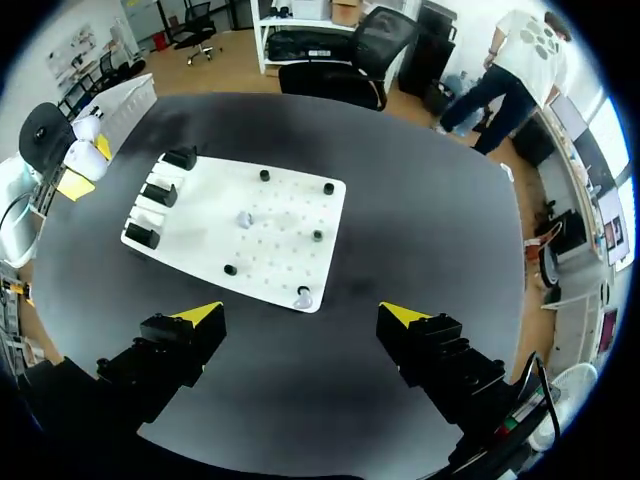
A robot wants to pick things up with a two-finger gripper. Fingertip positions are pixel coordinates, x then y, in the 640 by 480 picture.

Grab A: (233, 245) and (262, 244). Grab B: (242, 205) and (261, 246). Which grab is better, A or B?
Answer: B

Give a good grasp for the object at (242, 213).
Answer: [[233, 226], [262, 224]]

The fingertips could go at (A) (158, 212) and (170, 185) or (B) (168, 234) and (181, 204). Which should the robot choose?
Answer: A

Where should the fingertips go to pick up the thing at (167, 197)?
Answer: [[144, 216], [183, 183]]

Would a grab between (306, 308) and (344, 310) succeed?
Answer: No

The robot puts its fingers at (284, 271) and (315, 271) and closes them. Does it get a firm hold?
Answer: No

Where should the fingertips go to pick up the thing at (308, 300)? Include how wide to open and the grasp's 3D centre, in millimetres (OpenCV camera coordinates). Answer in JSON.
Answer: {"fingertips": [[283, 299], [321, 301]], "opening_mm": 38, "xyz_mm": [-6, 67, 204]}

